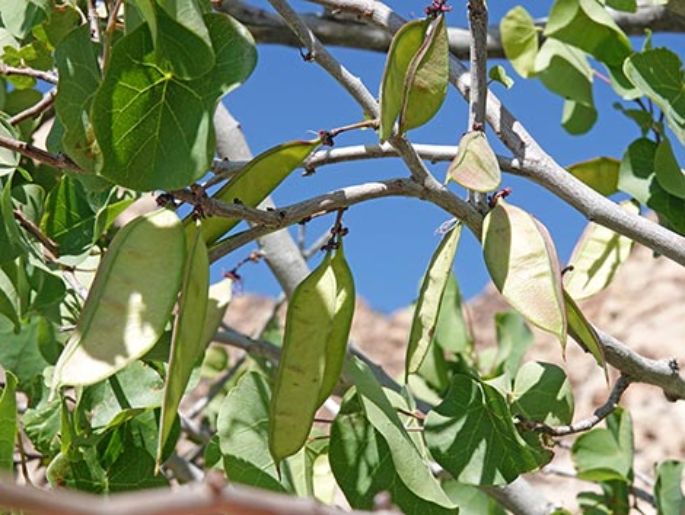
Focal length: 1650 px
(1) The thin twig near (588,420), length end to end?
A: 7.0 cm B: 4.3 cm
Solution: B
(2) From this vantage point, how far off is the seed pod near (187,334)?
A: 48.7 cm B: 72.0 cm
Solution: A
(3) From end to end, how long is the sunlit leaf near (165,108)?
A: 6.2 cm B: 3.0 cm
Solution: A
